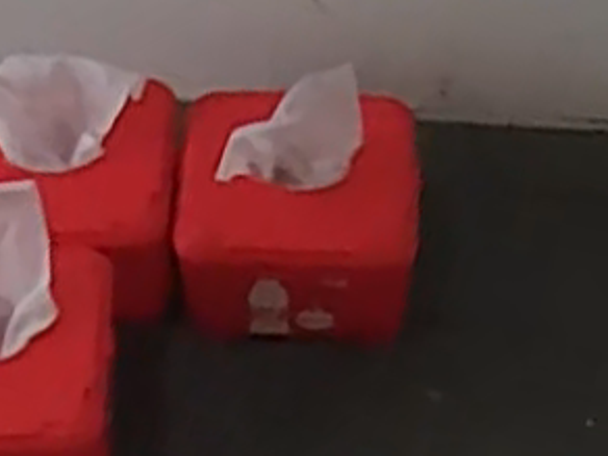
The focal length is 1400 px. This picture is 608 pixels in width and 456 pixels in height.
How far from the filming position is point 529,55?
2.839 ft

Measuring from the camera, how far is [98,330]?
68.8cm

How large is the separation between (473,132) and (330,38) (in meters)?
0.121

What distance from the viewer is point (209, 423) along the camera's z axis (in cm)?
76.0

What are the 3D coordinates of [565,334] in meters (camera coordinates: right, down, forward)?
(0.152, 0.062, 0.814)

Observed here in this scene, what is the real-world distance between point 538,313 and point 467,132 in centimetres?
13.2

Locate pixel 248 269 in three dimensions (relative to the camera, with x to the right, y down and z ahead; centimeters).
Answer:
(-3.0, 2.2, 75.1)

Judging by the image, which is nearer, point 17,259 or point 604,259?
point 17,259

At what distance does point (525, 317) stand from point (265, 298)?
16.5 cm

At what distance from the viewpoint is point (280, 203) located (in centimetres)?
74.1

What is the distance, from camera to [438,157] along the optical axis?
0.875m

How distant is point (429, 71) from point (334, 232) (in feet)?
0.518

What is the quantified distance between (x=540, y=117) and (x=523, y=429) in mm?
215

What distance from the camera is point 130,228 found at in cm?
73.8

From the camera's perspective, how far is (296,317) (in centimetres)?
76.4

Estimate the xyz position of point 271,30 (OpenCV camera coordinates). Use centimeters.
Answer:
(-2.0, -11.9, 84.5)

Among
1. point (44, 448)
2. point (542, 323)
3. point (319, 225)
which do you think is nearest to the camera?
point (44, 448)

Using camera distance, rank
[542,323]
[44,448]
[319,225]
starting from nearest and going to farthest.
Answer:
[44,448], [319,225], [542,323]

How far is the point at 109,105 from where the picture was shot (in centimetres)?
75.9

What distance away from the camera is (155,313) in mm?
799

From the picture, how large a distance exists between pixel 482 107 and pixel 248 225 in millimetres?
215

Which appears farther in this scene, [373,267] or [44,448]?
[373,267]

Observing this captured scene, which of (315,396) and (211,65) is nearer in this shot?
(315,396)
